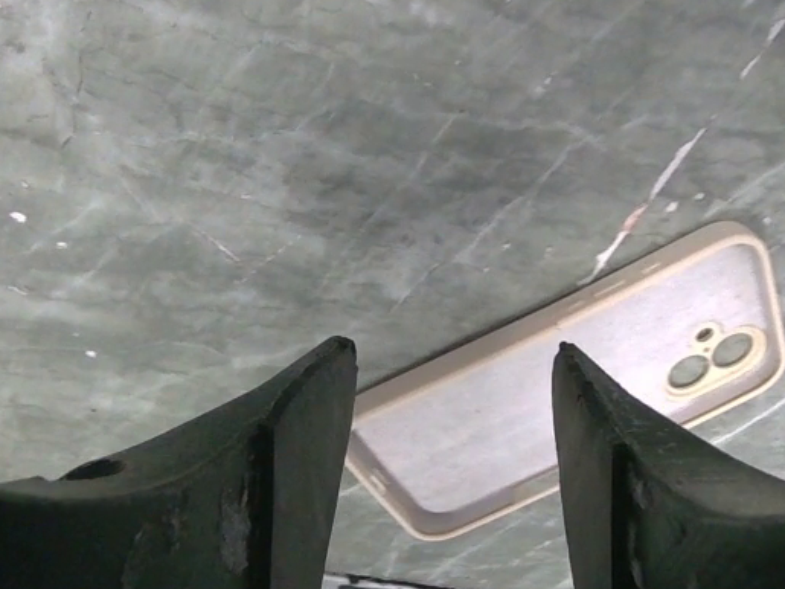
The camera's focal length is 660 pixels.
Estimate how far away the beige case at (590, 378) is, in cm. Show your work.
True span ≈ 15.9 cm
Edges: (368, 486), (774, 289)
Span in the image = √((774 - 368)² + (486 - 289)²) = 451 px
Depth = focal length · true span / span in the image = 660 · 15.9 / 451 = 23.3 cm
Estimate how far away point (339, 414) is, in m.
0.131
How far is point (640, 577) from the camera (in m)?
0.070
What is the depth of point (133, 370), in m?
0.191
